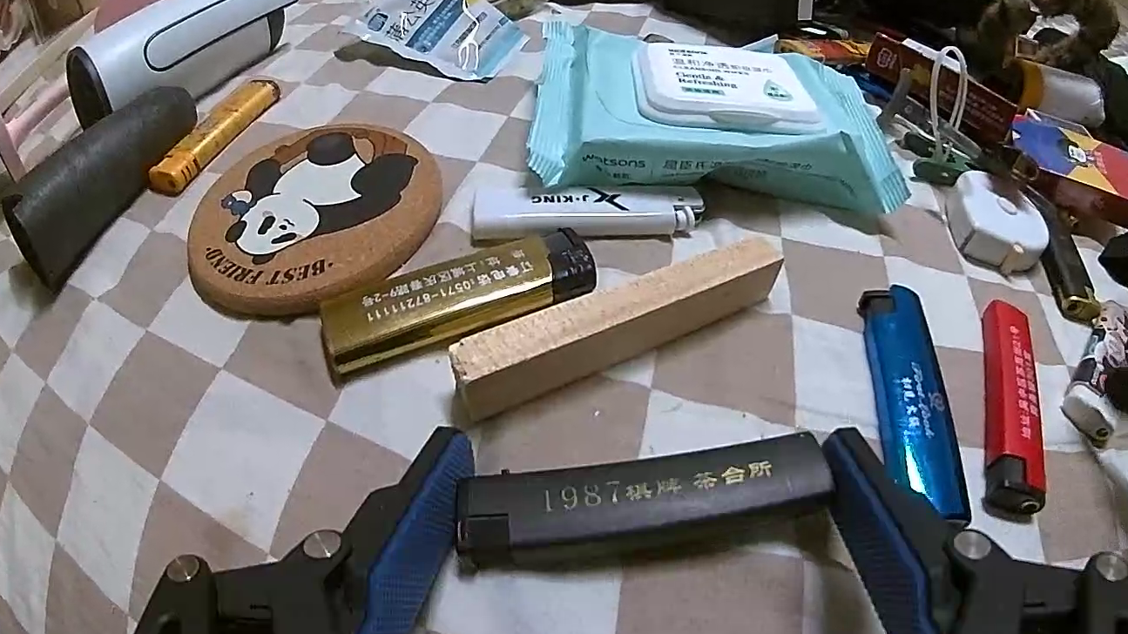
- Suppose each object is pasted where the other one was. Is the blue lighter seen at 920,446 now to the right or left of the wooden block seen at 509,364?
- left
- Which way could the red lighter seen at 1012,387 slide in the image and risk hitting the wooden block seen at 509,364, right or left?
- left
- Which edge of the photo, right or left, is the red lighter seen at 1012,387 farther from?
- left
